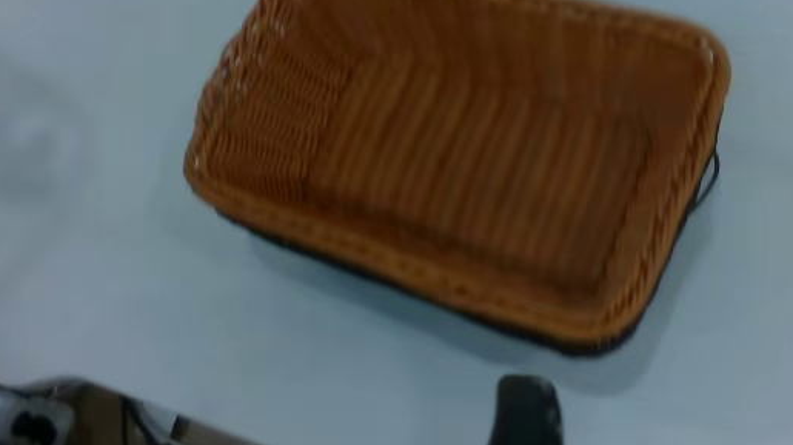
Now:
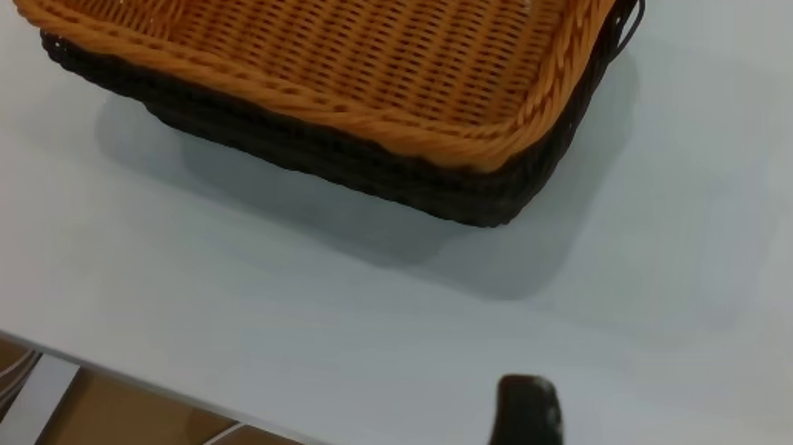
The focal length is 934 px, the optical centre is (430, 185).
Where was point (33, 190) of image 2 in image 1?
[201, 297]
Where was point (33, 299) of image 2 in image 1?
[210, 397]
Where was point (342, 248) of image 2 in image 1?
[457, 357]
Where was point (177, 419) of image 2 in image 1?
hidden
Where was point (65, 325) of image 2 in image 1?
[237, 421]
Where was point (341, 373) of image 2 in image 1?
out of view
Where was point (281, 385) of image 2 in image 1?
out of view
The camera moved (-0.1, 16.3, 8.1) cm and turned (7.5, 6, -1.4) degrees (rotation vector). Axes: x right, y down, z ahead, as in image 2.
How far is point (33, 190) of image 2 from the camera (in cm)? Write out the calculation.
Same point in image 1: (201, 297)
Lens distortion: small
With the camera's turn undone = (201, 297) rotated by (-7.5, -6, 1.4) degrees = (82, 422)
Parallax in y = 422 - 190 = 232 px
Pixels from centre = 422 - 185 = 237 px
Depth = (focal length * move down - pixels from centre * move ahead) / parallax = (934 * 16.3 - 237 * 8.1) / 232 = (15224.2 - 1919.7) / 232 = 13304.5 / 232 = 57.3 cm
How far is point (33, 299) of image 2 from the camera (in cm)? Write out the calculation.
Same point in image 1: (210, 397)
Lens distortion: small
With the camera's turn undone = (210, 397) rotated by (-7.5, -6, 1.4) degrees = (85, 532)
Parallax in y = 532 - 299 = 233 px
Pixels from centre = 532 - 185 = 347 px
Depth = (focal length * move down - pixels from centre * move ahead) / parallax = (934 * 16.3 - 347 * 8.1) / 233 = (15224.2 - 2810.7) / 233 = 12413.5 / 233 = 53.3 cm
